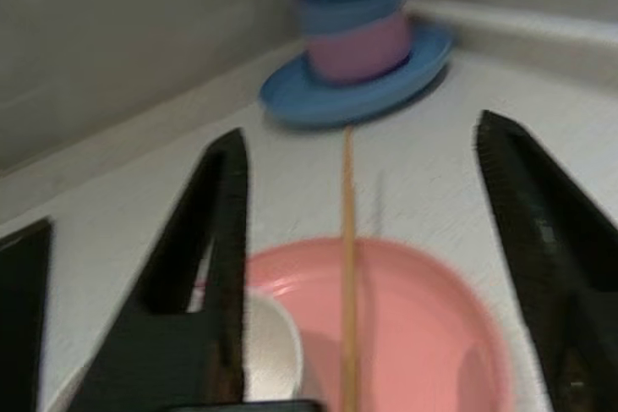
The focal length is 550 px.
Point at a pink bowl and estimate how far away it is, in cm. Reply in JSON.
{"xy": [355, 54], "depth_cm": 48.5}
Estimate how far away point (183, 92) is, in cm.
59.4
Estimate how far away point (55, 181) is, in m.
0.556
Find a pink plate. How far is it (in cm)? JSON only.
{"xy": [434, 388], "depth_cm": 21.8}
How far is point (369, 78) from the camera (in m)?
0.494
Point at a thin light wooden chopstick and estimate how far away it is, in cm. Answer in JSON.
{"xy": [351, 397], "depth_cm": 23.2}
